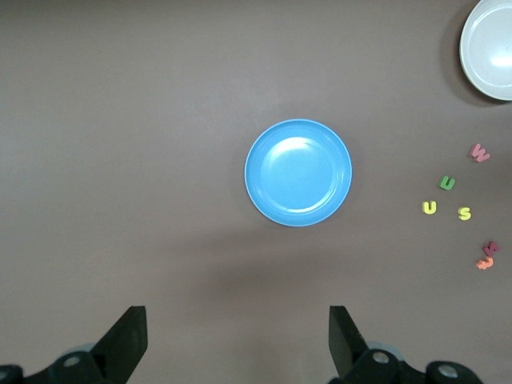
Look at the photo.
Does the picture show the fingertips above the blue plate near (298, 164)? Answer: No.
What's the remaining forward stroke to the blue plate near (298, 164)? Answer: Along the gripper's pointing direction, the blue plate near (298, 164) lies ahead of the fingertips by 16.9 in.
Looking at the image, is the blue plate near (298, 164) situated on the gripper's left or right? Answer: To bring the tool in line with the blue plate near (298, 164), nudge it right.
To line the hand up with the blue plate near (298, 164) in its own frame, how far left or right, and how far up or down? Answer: Aligning the claw with the blue plate near (298, 164) in the gripper's frame takes 3.3 in right and 3.3 in up.
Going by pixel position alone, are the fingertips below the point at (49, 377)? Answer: No.
